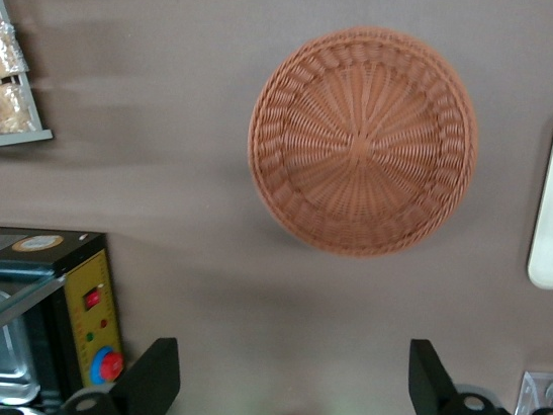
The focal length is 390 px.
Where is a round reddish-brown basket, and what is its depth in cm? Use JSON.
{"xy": [362, 128], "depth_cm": 53.6}
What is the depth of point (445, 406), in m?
0.105
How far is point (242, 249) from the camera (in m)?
0.619
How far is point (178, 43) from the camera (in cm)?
52.7
